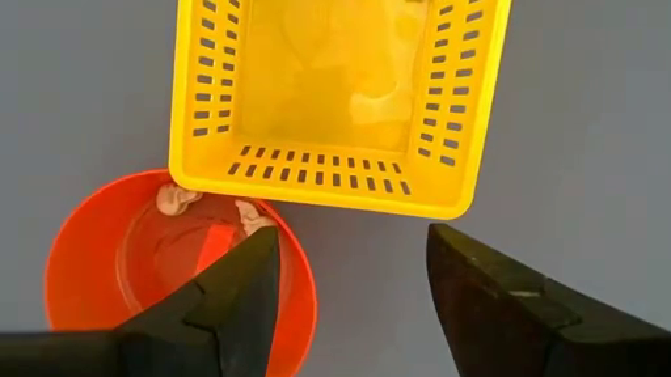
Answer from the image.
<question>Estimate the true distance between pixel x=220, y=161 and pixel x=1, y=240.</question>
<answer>139 millimetres.</answer>
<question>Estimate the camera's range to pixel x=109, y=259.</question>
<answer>206 millimetres.</answer>
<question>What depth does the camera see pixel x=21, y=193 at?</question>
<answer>210 millimetres.</answer>
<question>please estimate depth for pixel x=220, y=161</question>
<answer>176 millimetres.</answer>
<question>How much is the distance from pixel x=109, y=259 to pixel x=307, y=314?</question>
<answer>104 millimetres.</answer>
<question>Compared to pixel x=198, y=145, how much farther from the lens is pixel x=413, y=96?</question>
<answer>37 millimetres.</answer>
